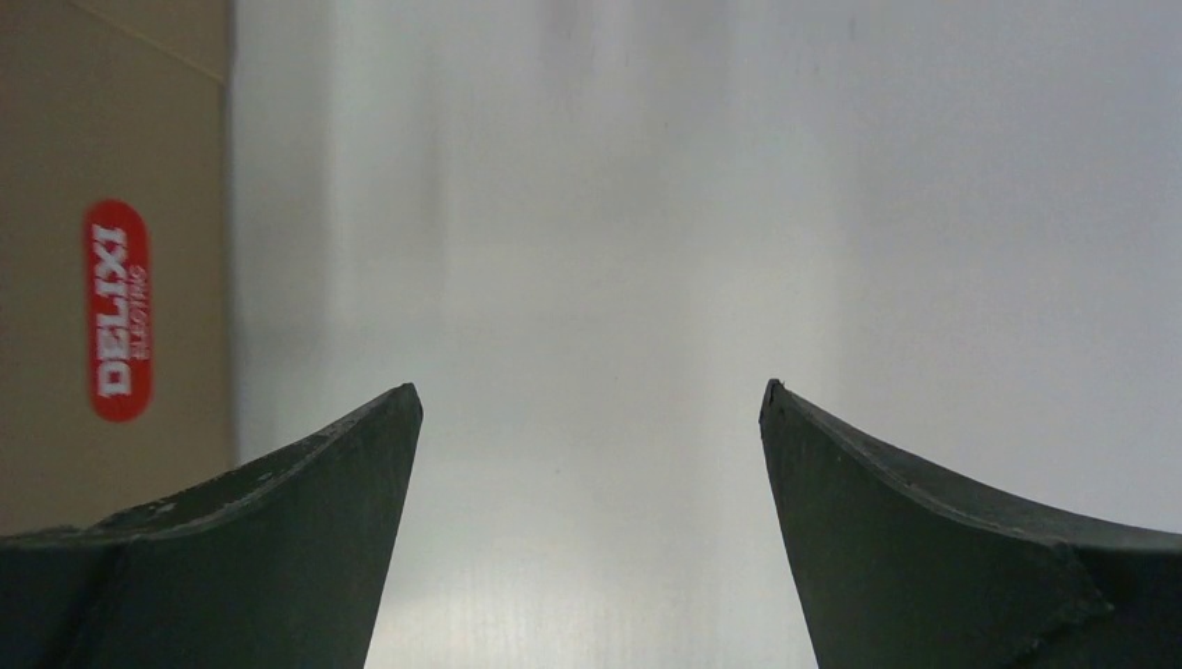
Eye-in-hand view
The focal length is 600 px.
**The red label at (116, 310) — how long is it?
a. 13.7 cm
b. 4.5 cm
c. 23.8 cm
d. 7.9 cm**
d

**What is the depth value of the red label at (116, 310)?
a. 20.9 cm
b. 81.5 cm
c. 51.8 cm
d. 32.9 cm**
a

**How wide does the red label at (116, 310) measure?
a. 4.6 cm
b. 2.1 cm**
b

